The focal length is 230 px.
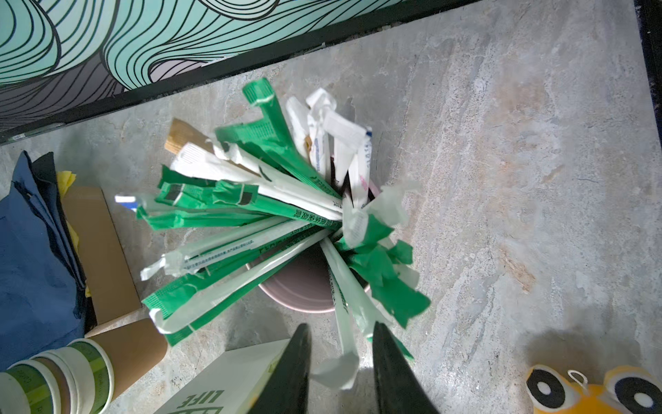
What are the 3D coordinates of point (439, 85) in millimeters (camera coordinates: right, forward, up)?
(121, 286, 137)

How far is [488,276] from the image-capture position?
273 mm

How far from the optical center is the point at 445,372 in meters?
0.28

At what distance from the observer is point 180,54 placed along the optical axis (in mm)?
352

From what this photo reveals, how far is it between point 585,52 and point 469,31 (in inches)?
4.84

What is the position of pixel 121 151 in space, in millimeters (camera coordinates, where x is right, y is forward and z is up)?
(-365, 387, 81)

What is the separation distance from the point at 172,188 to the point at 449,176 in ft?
0.90

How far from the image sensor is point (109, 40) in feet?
1.03

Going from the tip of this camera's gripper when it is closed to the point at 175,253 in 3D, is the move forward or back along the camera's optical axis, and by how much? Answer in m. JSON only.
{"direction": "forward", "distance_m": 0.021}

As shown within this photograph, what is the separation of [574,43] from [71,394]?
638mm

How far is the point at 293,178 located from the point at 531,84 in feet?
1.00

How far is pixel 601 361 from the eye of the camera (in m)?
0.25

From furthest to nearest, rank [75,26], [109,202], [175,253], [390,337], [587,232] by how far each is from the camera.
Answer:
[109,202] > [75,26] > [587,232] > [175,253] > [390,337]

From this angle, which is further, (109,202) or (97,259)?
(109,202)

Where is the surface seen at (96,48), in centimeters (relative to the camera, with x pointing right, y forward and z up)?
(-33.9, 32.3, 20.1)

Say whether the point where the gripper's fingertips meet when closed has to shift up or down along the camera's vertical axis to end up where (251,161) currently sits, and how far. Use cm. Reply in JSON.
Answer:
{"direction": "up", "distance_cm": 6.9}

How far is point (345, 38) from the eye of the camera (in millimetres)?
322

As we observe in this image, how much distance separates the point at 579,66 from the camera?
0.840ft

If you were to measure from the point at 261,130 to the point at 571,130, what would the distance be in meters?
0.33

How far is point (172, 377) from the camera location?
0.36m

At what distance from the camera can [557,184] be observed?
259 mm

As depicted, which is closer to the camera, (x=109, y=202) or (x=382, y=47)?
(x=382, y=47)

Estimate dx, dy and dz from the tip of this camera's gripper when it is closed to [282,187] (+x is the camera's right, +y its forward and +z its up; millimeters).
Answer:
(-29, 25, 58)

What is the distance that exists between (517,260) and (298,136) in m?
0.29

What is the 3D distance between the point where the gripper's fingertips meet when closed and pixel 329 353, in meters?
0.26

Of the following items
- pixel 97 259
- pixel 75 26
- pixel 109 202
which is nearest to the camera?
pixel 75 26
